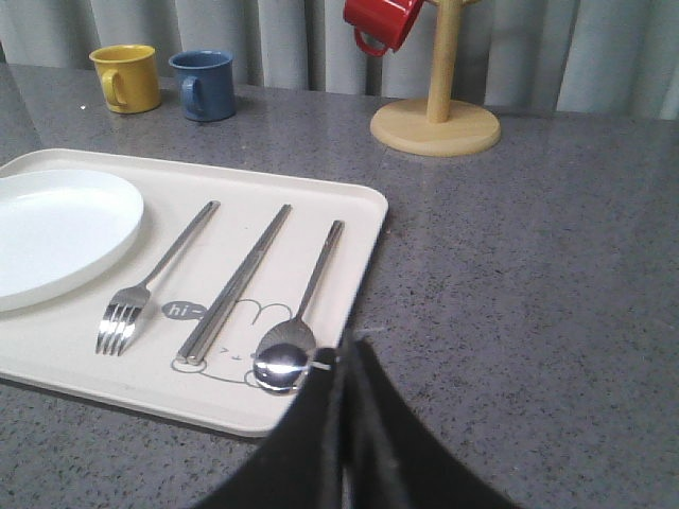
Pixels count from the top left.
Question: Compared with pixel [660, 19], is pixel [587, 279] farther from the camera?
Answer: No

Question: Quick one: depth of pixel [486, 101]? Roughly is fine.
Answer: 690 mm

Question: Tell me the distance between the camera and pixel [167, 338]. Roughly is fine.
Answer: 337 mm

Question: From the camera, how far is pixel [644, 242]? Roughly is fine.
Answer: 424 mm

Question: Estimate the camera's range to pixel [658, 422]. Roughly is fine.
Answer: 284 mm

Question: What distance is pixel [64, 395] from the camera at? Roughly is fine.
Answer: 304 mm

